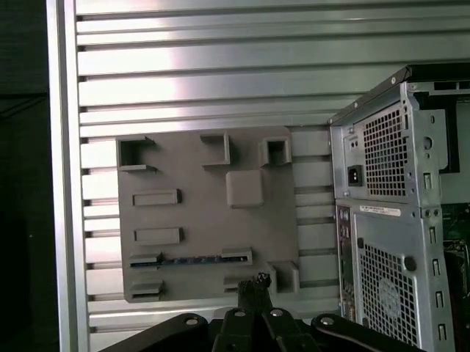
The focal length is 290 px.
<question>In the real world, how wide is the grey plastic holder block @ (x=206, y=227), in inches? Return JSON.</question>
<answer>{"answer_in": 8.6}</answer>
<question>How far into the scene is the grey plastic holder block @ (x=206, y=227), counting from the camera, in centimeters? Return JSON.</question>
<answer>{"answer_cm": 36.0}</answer>
